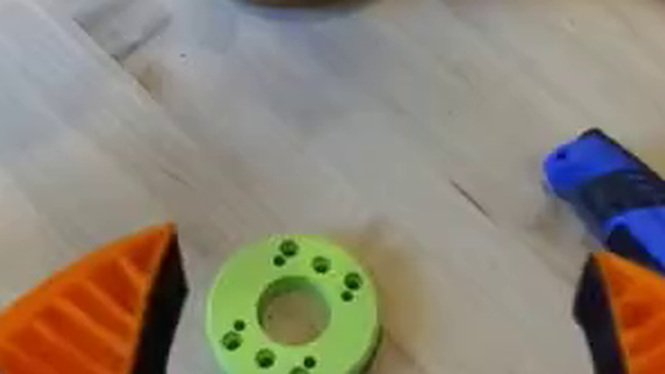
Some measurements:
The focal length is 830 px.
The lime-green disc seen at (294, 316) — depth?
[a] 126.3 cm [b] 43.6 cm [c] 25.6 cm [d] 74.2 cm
b
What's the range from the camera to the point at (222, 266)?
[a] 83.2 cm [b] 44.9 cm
b
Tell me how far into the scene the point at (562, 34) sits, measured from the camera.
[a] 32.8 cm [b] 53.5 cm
b
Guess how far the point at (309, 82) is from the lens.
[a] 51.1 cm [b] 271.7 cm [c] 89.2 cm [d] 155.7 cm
a
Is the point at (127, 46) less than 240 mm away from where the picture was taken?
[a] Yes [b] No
b
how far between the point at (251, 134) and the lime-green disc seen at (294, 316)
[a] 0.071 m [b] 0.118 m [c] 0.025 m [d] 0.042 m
b
